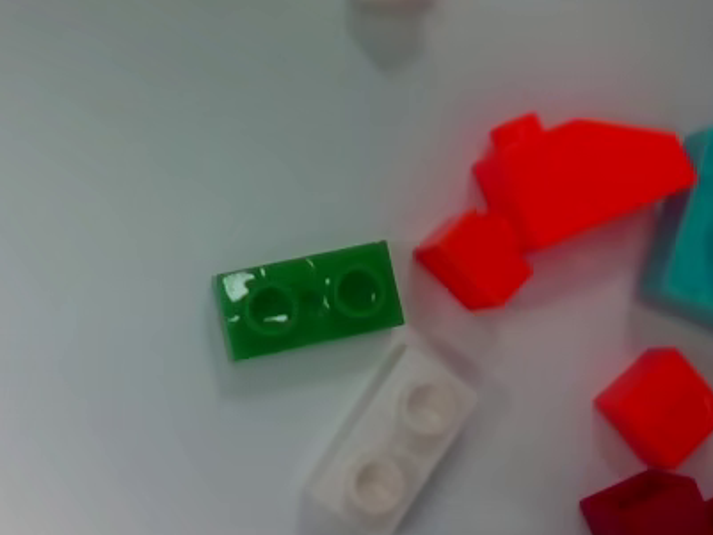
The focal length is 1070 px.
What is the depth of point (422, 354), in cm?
18.9
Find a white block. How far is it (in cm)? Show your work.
Location: (388, 441)
Edges: (342, 520), (443, 365)
Size in the image = √((443 - 342)² + (520 - 365)²) = 185 px
Actual size ≈ 3.2 cm
Depth = focal length · actual size / size in the image = 1070 · 3.2 / 185 = 18.5 cm
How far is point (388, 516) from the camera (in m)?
0.18
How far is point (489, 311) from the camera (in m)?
0.20
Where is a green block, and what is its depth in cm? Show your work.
Location: (312, 299)
Edges: (221, 319), (395, 282)
Size in the image = √((395 - 221)² + (319 - 282)²) = 178 px
Actual size ≈ 3.1 cm
Depth = focal length · actual size / size in the image = 1070 · 3.1 / 178 = 18.6 cm
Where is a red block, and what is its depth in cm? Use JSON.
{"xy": [559, 194], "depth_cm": 19.0}
